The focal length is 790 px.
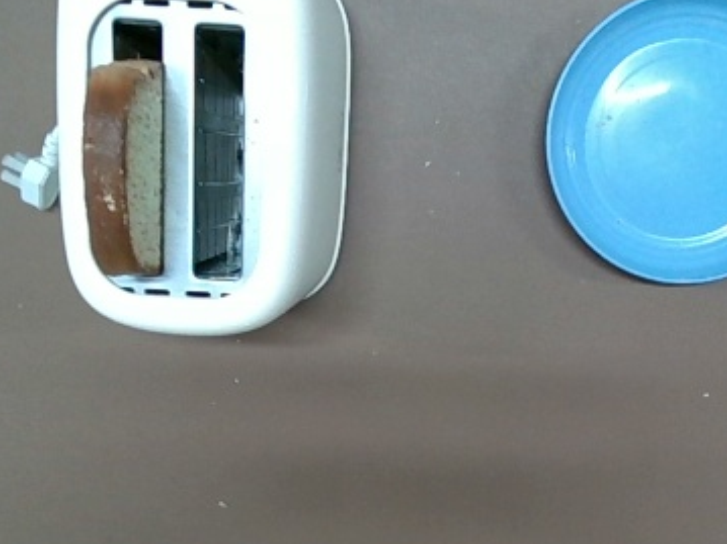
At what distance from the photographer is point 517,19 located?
21.46 inches

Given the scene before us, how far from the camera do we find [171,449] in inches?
23.99

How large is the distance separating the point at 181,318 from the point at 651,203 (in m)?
0.33

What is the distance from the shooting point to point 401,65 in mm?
557

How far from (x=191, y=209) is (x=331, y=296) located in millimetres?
179

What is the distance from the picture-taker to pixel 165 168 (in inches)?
16.62

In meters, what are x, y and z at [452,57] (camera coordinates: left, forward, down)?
(-0.063, 0.553, -0.149)

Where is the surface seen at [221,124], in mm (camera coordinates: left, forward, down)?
(79, 461, -83)

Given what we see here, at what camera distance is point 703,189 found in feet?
1.76

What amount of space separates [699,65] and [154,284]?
1.261ft

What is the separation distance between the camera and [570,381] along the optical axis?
0.57 m

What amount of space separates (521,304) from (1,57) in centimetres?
40.7

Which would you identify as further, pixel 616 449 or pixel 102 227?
pixel 616 449

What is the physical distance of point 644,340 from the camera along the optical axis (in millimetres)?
563

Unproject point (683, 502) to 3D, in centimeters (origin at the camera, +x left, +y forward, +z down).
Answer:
(-24.7, 57.4, 17.8)

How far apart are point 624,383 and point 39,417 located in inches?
17.52

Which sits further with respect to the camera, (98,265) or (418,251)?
(418,251)

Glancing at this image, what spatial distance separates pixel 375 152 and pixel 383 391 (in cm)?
17.6

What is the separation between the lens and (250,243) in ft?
1.37

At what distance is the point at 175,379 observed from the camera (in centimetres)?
60.2

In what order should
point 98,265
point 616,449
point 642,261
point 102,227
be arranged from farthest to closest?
point 616,449 → point 642,261 → point 98,265 → point 102,227

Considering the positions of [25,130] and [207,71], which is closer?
[207,71]

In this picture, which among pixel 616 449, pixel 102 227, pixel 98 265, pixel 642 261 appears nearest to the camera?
pixel 102 227
